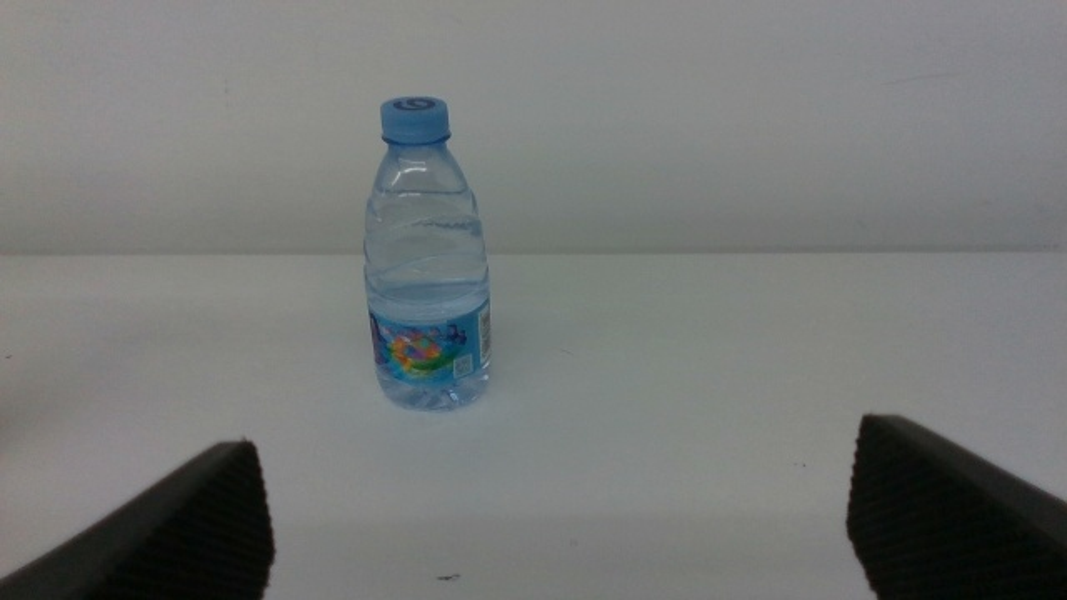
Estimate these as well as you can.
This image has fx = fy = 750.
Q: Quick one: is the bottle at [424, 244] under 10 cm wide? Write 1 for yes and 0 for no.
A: 1
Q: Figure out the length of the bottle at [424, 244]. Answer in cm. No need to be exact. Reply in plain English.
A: The true length of the bottle at [424, 244], not its pixel size, is 16 cm.
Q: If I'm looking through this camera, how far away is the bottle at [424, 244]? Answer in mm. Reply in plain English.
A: The bottle at [424, 244] is at a depth of 362 mm.
